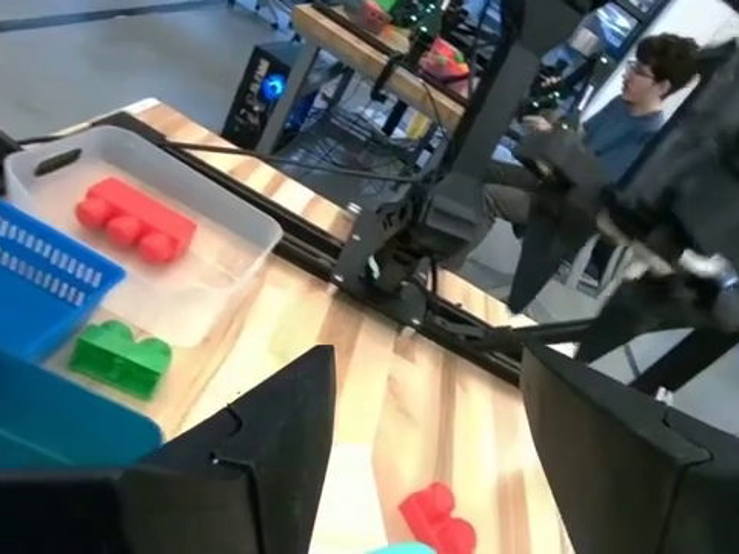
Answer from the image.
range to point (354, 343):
55 centimetres
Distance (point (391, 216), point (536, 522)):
35 centimetres
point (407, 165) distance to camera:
284 centimetres
